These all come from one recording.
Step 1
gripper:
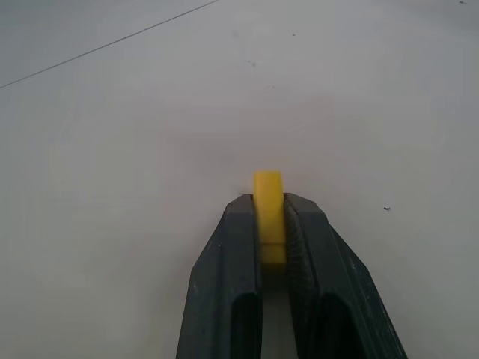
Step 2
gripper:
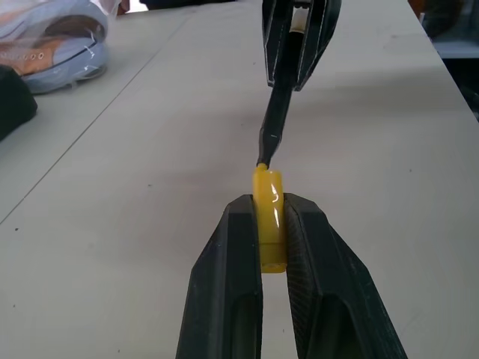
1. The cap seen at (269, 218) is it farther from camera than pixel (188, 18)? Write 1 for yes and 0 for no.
0
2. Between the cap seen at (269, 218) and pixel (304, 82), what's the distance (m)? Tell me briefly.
Around 0.077 metres, point to point.
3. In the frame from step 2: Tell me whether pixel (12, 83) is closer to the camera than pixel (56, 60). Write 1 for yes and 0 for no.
1
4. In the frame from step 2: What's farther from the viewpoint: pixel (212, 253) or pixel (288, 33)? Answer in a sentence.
It would be pixel (288, 33).
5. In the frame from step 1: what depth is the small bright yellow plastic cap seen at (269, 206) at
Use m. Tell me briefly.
Estimated at 0.090 metres.
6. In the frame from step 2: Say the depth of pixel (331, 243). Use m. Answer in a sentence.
That's 0.069 metres.
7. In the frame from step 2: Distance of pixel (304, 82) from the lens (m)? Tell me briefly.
Approximately 0.138 metres.
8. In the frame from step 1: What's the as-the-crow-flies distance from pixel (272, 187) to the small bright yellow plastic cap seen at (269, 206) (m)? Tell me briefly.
Estimated: 0.006 metres.
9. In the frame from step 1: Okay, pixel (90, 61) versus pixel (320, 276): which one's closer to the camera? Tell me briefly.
Looks like pixel (320, 276).
